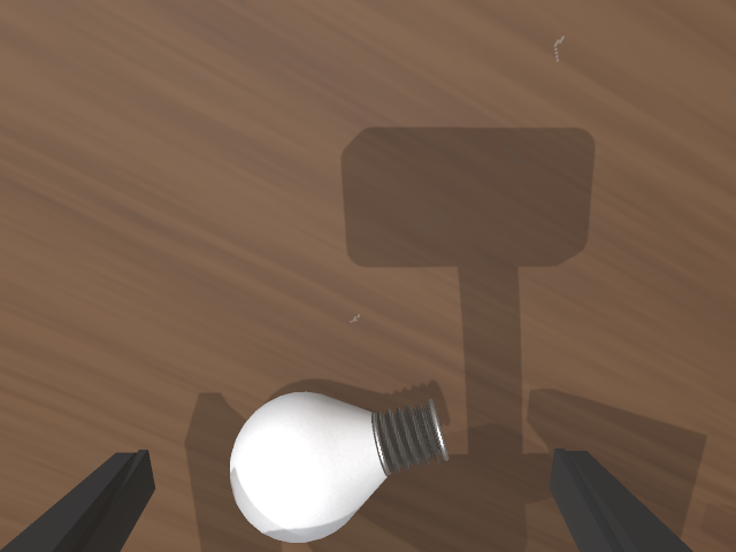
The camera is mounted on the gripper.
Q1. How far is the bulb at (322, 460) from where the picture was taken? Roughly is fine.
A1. Roughly 5 inches.

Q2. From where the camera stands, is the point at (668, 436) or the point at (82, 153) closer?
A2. The point at (82, 153) is nearer the lens.

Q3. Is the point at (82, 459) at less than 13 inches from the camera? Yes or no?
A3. Yes.

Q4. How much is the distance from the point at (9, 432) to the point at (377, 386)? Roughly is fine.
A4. They're about 5 inches apart.

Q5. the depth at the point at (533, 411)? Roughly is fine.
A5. The point at (533, 411) sits about 6 inches away.

